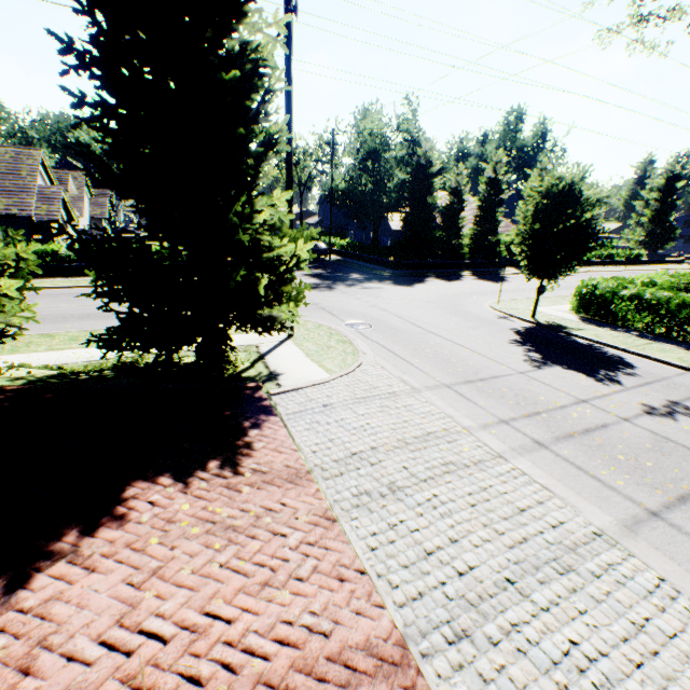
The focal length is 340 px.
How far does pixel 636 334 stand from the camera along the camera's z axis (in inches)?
553

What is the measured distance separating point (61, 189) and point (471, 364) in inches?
1137

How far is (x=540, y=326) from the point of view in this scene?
592 inches

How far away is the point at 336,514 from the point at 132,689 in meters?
2.68

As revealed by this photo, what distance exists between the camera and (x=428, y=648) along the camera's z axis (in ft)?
11.1

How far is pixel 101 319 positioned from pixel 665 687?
53.7ft

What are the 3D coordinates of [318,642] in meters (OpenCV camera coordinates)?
(-0.25, 2.83, 3.29)

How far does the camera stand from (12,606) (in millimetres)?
3111

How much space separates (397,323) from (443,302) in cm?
564

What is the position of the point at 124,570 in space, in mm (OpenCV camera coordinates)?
(-2298, 2354, 3596)

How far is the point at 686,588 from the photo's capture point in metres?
4.05

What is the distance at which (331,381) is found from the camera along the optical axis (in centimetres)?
884

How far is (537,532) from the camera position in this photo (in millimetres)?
4660

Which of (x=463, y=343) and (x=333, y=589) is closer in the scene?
(x=333, y=589)

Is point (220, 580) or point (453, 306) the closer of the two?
point (220, 580)

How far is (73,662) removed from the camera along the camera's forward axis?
9.24 feet

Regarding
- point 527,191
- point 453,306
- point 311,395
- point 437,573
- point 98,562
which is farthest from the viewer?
point 453,306

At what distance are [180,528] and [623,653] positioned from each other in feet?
15.9

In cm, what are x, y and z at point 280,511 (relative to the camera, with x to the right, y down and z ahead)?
(-89, 230, 476)

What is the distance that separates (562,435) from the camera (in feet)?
23.0

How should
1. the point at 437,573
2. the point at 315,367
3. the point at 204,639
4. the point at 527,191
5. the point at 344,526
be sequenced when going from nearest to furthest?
1. the point at 204,639
2. the point at 437,573
3. the point at 344,526
4. the point at 315,367
5. the point at 527,191

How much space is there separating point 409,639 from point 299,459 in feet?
10.0

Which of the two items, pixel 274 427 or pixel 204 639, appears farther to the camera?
pixel 274 427
